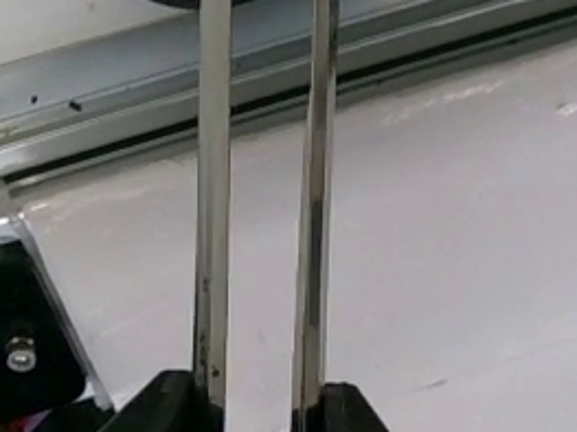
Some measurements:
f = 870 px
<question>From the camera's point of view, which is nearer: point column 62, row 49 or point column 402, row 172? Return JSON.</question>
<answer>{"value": "point column 62, row 49"}</answer>
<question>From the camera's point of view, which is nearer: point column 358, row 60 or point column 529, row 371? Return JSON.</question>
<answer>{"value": "point column 358, row 60"}</answer>
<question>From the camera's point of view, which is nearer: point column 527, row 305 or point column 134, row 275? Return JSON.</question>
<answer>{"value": "point column 134, row 275"}</answer>
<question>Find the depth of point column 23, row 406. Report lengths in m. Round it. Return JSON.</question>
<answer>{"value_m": 0.32}</answer>
